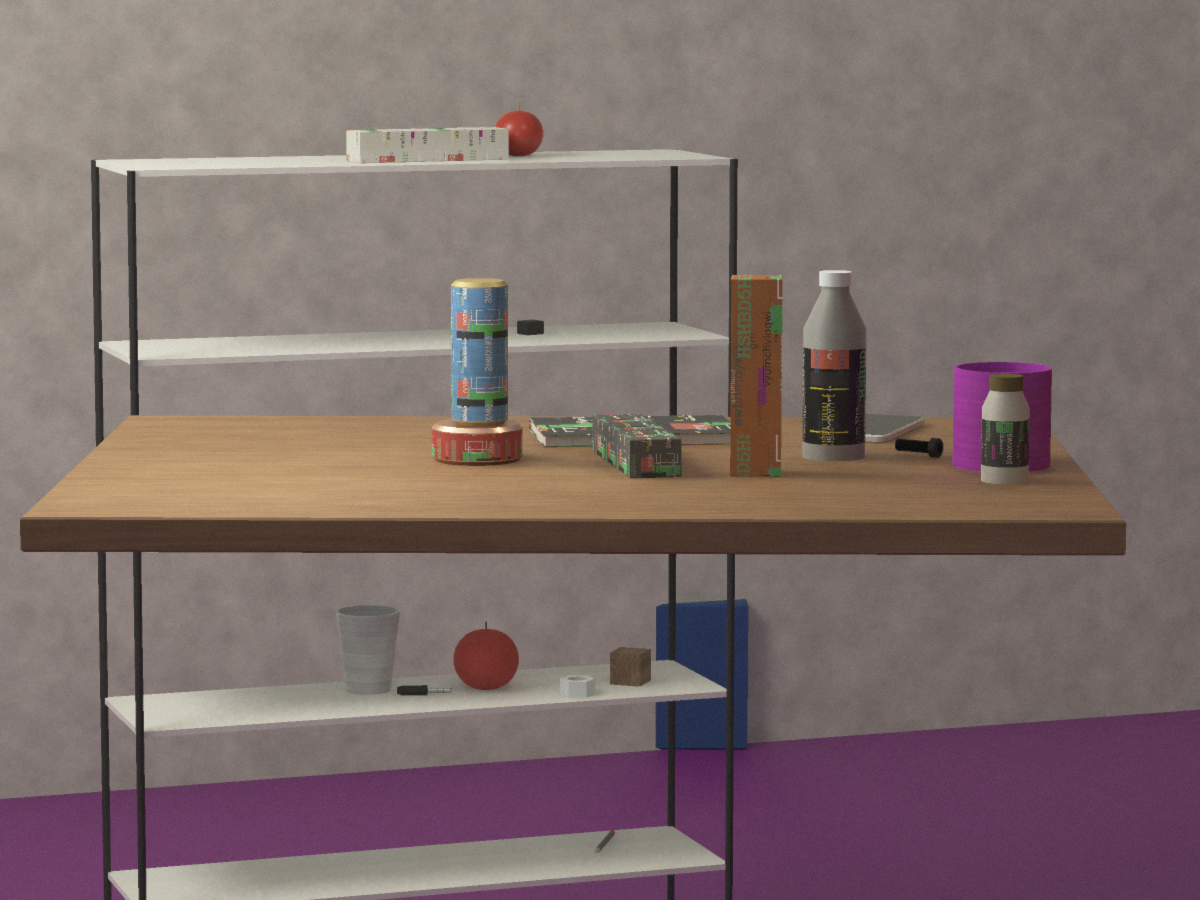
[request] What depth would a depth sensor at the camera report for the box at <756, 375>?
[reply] About 333 centimeters.
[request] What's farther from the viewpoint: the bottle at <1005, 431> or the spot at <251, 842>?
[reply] the spot at <251, 842>
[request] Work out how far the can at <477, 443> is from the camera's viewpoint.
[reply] Its depth is about 340 centimeters.
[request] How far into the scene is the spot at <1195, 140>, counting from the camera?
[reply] The depth is 655 centimeters.
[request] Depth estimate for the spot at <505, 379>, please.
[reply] That's 343 centimeters.
